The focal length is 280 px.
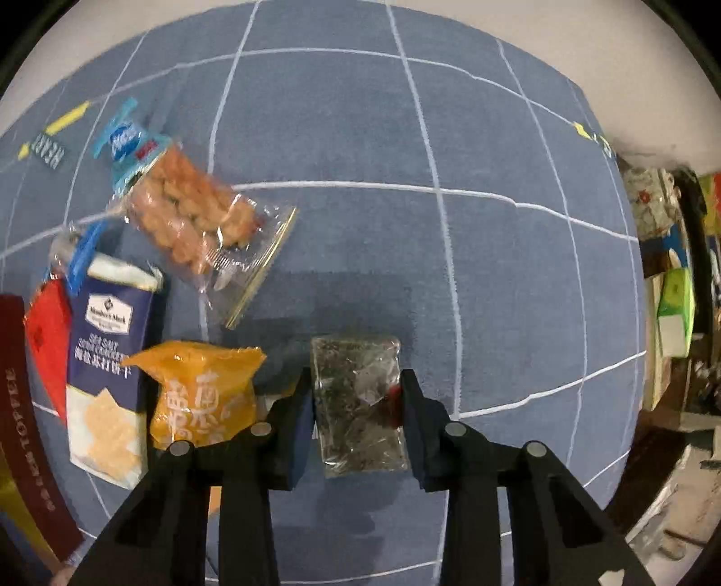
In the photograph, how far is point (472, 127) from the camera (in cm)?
15.1

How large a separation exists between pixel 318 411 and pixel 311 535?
0.317 ft

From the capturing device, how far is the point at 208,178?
0.10 meters

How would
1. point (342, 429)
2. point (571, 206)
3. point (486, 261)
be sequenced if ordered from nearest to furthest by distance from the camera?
point (342, 429), point (486, 261), point (571, 206)

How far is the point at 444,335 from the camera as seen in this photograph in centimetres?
13.8

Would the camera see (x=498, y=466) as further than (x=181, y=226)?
No

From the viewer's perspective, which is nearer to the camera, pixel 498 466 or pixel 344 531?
pixel 498 466

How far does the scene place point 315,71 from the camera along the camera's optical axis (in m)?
0.13

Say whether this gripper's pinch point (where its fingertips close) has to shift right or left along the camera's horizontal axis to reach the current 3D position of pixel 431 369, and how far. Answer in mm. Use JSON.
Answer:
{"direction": "right", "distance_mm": 37}

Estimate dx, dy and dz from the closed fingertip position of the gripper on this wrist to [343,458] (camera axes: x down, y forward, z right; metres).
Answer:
(0.024, -0.034, -0.006)

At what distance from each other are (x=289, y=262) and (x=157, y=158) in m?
0.09

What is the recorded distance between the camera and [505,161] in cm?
15.5

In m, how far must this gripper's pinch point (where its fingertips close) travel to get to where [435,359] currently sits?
0.04

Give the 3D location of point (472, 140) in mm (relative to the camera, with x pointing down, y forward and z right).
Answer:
(-111, 150, 75)

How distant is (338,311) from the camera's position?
13.0 centimetres

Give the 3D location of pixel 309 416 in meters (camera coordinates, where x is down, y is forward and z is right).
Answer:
(0.039, 0.093, -0.018)

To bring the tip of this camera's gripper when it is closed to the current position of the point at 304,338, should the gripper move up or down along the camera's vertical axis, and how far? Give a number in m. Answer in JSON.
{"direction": "up", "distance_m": 0.020}

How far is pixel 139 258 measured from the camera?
0.366 feet

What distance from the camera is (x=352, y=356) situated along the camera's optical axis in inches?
4.03

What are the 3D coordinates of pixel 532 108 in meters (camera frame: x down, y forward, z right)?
(-0.182, 0.169, 0.159)

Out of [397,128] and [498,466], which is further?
[397,128]

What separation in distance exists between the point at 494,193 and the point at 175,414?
0.21 meters

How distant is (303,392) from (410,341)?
62 millimetres

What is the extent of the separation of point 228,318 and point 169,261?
1.88 inches

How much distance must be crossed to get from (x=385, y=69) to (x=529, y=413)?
0.837ft

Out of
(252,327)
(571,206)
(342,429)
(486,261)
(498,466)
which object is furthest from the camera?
(571,206)

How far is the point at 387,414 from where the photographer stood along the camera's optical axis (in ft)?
0.33
